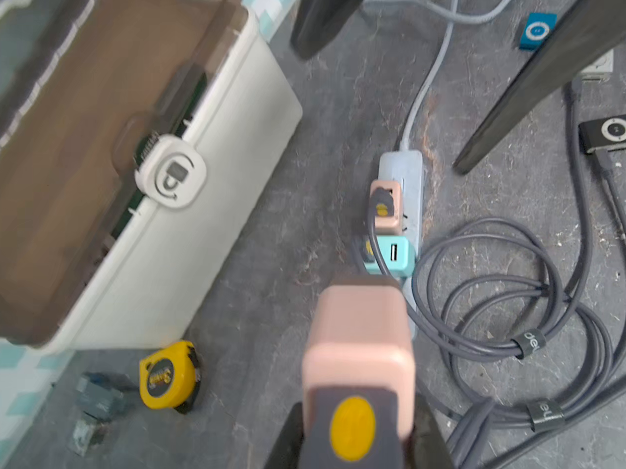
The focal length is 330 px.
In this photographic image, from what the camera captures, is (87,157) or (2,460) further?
(2,460)

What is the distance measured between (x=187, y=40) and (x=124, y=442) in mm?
387

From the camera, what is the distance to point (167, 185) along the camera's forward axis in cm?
28.5

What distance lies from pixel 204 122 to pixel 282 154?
138mm

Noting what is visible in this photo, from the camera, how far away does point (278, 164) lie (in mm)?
426

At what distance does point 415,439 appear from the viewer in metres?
0.075

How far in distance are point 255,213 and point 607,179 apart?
14.25 inches

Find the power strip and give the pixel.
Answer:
(400,172)

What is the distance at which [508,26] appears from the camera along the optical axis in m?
0.354

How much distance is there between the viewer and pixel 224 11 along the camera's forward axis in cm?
29.1

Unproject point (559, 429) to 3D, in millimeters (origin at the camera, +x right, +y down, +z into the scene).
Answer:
(186, 139, 229)

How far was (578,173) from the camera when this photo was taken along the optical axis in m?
0.274

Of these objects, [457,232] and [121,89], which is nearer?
[121,89]

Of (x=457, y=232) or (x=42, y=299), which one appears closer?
(x=42, y=299)

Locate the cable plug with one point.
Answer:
[353, 465]

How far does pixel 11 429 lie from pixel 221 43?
0.528 meters

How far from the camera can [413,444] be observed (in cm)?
7.3

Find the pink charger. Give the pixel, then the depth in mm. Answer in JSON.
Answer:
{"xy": [358, 331], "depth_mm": 79}

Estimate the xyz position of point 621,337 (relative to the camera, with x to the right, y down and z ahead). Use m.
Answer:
(0.241, 0.076, 0.230)

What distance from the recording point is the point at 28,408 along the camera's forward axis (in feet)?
1.605
